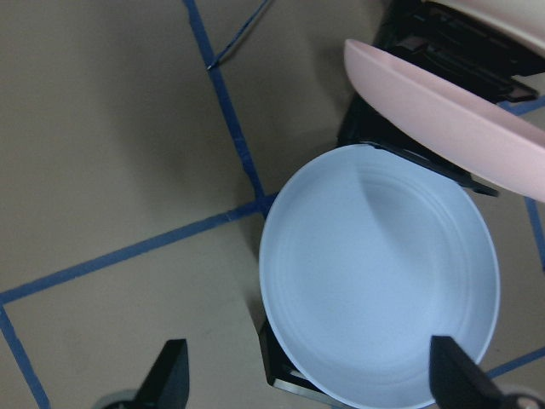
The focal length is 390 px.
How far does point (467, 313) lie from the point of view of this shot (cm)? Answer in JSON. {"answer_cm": 31.9}
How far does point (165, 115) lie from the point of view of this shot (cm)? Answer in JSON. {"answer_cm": 32.5}
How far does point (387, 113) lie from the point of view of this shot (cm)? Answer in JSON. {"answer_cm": 22.1}
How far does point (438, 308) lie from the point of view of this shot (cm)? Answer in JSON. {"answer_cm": 32.9}
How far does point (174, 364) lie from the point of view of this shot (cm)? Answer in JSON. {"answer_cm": 12.9}
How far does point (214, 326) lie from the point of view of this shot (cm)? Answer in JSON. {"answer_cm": 34.7}
